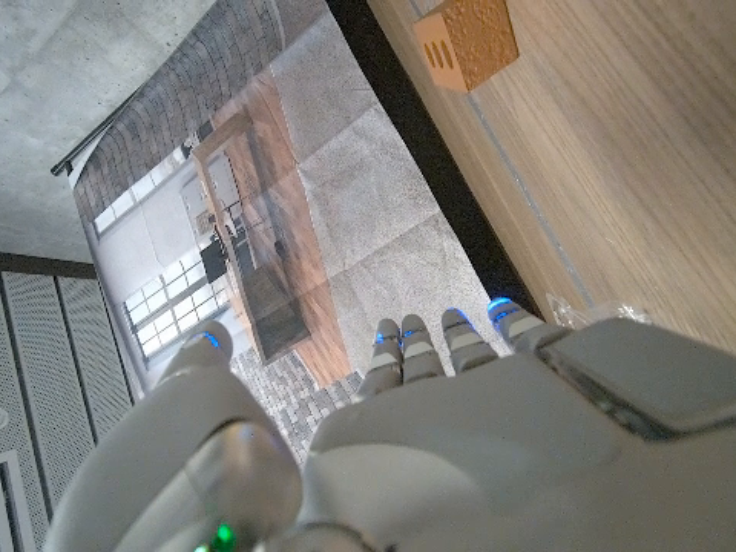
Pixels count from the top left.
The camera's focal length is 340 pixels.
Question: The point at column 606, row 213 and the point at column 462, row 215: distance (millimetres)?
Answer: 377

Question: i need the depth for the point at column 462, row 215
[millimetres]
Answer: 626

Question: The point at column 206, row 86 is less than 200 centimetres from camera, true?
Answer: Yes

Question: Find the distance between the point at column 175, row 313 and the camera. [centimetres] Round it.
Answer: 73

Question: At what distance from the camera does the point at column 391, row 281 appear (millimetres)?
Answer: 617

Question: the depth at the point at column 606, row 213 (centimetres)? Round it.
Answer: 25

